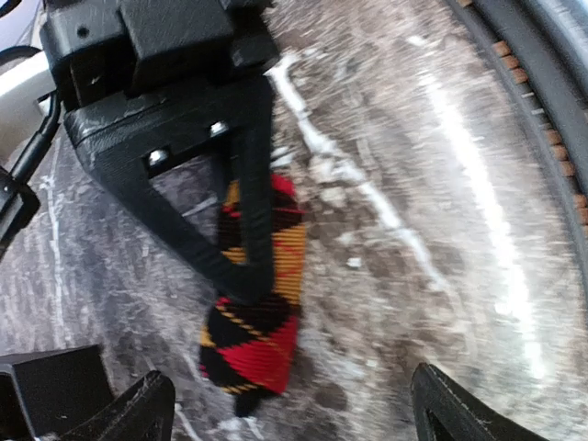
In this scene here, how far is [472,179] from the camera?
0.12 metres

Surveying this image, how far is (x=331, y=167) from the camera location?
0.14 metres

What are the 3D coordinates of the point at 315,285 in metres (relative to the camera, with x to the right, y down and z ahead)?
(0.013, 0.029, 0.143)

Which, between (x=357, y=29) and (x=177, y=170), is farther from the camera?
(x=177, y=170)

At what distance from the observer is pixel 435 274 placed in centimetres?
12.4

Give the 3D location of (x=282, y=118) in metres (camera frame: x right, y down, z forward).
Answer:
(-0.002, -0.052, 0.155)

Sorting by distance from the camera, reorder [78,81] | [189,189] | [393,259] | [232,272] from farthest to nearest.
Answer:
1. [189,189]
2. [393,259]
3. [232,272]
4. [78,81]

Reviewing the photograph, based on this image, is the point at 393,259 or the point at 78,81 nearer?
the point at 78,81

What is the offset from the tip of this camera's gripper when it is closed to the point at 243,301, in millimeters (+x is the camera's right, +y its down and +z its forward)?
(-18, -25, 21)

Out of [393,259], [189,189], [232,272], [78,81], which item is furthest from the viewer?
[189,189]

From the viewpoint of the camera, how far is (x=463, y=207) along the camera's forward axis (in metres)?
0.12

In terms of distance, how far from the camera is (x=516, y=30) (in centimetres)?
11.1

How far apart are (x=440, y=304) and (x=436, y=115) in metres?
0.08

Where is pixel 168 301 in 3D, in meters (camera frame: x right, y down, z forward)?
(-0.069, 0.047, 0.173)

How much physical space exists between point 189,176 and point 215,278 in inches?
3.40

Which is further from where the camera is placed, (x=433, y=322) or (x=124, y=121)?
(x=433, y=322)

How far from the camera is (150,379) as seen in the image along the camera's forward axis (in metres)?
0.08

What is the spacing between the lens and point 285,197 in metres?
0.13

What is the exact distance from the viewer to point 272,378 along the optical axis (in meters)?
0.11

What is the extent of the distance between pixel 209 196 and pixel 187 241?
72 millimetres

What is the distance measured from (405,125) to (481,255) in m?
0.07

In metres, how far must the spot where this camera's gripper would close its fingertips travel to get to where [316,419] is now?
0.07

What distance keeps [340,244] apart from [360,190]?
0.03 m

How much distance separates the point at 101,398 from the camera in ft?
0.59

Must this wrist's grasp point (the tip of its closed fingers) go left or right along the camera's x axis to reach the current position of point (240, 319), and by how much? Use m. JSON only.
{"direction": "left", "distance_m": 0.020}

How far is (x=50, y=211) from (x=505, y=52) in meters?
0.35

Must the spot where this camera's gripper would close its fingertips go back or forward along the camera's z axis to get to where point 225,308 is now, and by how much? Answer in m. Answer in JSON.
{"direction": "forward", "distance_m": 0.024}
